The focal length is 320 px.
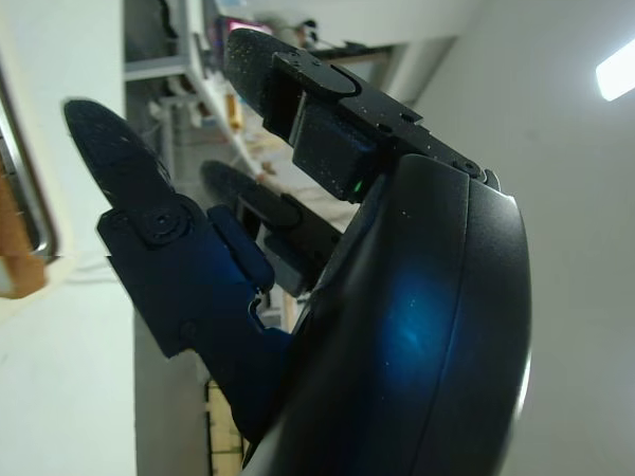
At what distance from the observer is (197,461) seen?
2421 mm

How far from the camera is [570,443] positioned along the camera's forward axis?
205.5cm

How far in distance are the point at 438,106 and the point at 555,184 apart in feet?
5.60

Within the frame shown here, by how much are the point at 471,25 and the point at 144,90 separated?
2990 millimetres

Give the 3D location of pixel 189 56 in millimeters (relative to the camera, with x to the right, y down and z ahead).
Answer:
(-429, -612, 1032)

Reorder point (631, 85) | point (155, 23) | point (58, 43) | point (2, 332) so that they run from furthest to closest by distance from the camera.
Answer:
1. point (155, 23)
2. point (631, 85)
3. point (58, 43)
4. point (2, 332)

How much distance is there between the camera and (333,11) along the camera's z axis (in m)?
2.57

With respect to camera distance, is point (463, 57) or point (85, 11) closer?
point (85, 11)

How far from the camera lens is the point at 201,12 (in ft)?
3.83

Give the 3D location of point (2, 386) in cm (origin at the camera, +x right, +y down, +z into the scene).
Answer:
(-32.6, 15.5, 31.0)

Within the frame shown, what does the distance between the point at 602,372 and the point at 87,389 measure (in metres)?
2.54

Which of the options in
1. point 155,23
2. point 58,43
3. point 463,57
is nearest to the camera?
point 58,43

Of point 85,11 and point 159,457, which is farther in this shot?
point 159,457

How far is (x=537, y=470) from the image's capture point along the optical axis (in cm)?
226.7

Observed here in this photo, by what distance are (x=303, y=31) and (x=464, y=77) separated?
5.336 ft

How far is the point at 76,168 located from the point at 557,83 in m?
2.82

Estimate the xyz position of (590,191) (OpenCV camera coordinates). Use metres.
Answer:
(1.672, -0.284, 1.998)

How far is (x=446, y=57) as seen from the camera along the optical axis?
340.4 cm

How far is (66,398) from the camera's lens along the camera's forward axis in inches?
15.78

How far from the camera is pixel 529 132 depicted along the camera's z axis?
2409mm

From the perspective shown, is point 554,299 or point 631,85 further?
point 554,299

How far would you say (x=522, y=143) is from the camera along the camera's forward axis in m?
2.47

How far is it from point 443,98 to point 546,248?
195.1 centimetres
